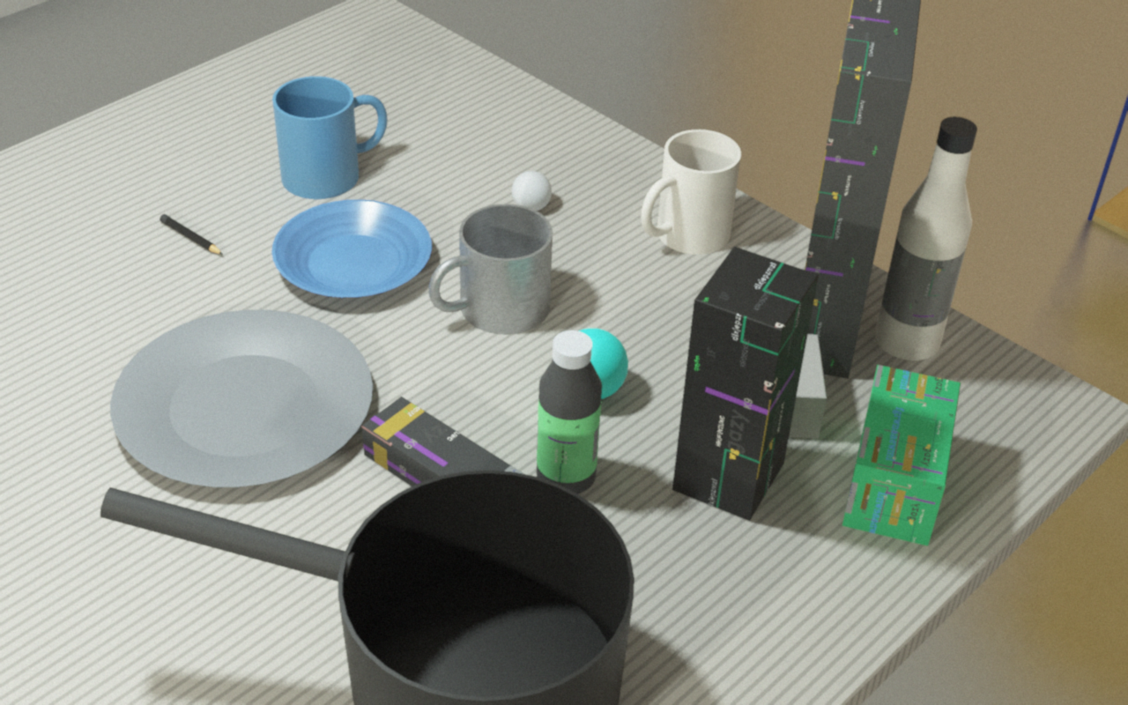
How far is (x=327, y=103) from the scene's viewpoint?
5.110ft

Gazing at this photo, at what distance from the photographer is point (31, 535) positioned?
47.45 inches

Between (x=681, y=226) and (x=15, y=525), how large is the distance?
0.660 metres

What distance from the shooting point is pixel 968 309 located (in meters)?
2.869

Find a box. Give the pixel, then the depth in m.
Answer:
[742, 380], 1.152 m

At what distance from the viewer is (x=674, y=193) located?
1463 millimetres

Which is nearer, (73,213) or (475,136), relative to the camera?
(73,213)

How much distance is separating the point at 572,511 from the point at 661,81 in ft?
7.986

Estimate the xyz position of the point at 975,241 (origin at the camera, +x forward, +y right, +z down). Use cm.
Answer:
(302.7, 80.8, -21.9)

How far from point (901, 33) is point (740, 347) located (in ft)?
0.975

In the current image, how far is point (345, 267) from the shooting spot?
1.459 metres

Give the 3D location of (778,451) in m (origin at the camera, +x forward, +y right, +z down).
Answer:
(1.250, 0.174, 0.080)

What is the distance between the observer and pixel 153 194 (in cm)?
154.2

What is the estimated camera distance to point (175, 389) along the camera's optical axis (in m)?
1.327

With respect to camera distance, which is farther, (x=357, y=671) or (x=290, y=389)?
(x=290, y=389)

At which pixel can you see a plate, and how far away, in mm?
[241, 397], 1322 mm

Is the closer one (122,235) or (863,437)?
(863,437)

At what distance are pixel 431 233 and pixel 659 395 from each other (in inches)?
12.14

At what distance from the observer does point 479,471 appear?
3.654 feet
